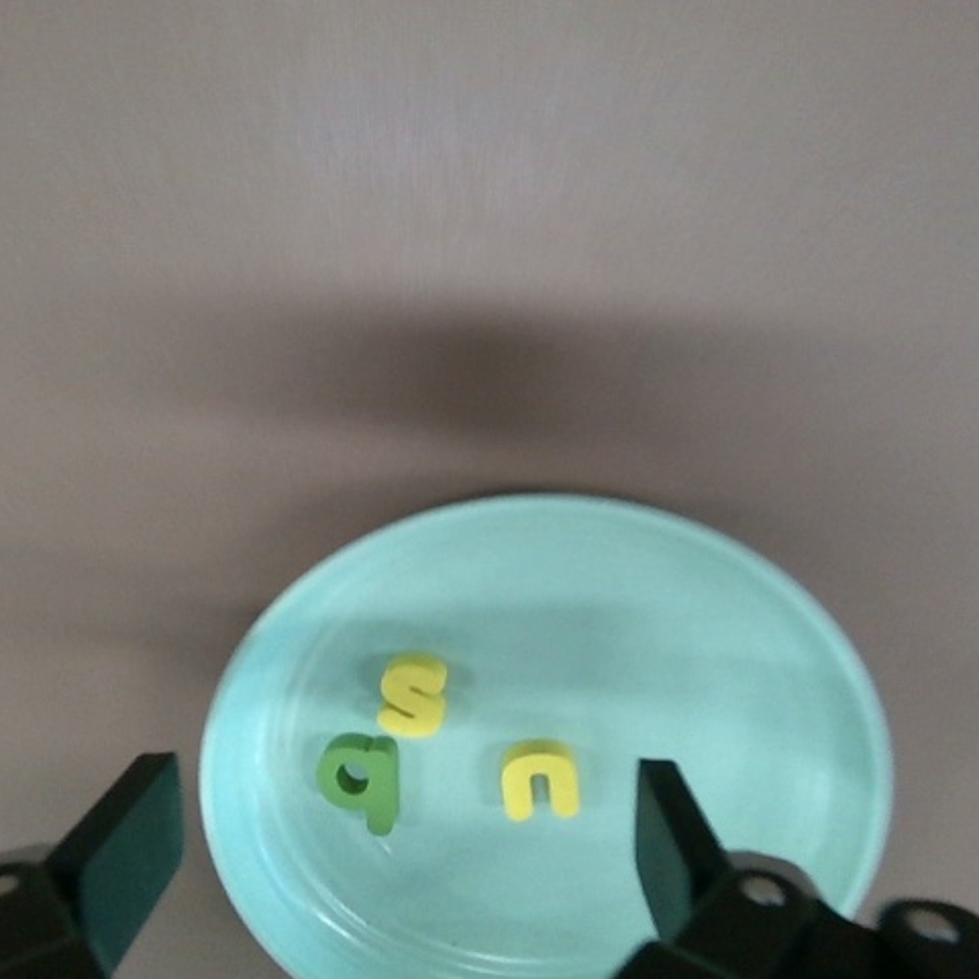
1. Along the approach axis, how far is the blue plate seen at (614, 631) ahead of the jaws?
2.5 in
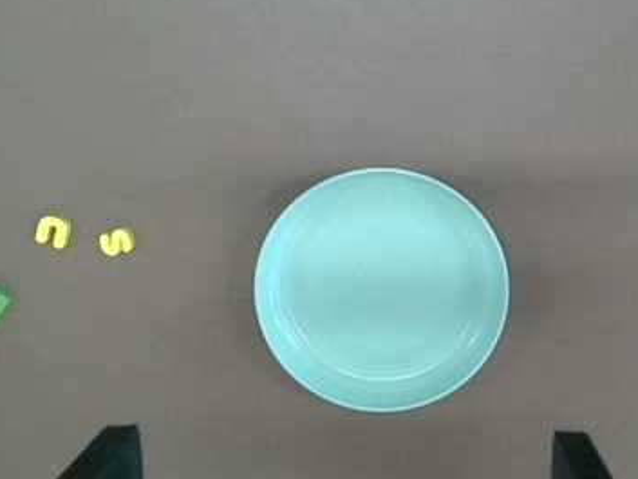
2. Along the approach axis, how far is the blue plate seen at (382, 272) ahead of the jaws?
15.7 in
